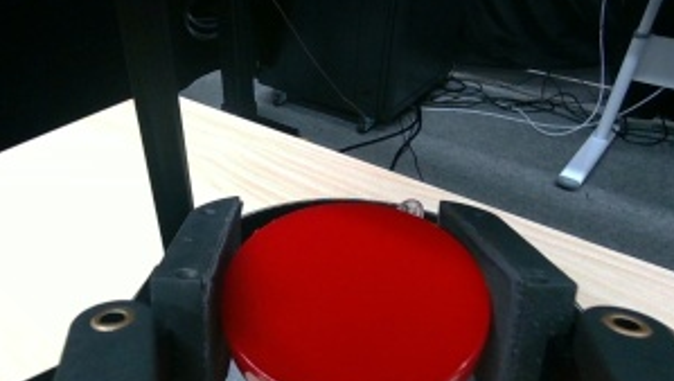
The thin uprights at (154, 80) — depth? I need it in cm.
22.3
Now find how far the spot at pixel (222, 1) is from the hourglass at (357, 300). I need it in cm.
159.6
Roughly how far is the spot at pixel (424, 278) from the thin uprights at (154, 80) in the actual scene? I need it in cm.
18.8
